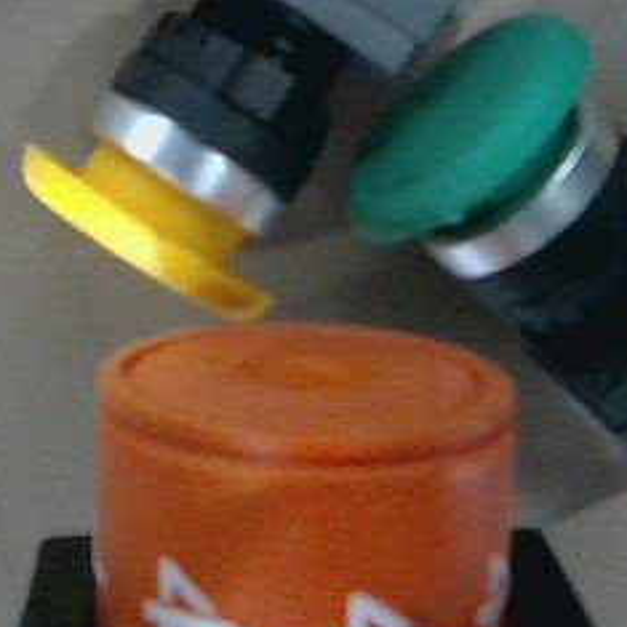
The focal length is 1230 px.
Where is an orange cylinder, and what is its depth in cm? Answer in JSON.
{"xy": [310, 478], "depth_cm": 12.1}
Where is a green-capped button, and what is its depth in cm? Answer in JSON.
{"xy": [470, 140], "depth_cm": 15.0}
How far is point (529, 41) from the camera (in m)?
0.157
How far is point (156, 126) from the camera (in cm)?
15.4
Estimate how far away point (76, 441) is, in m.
0.189
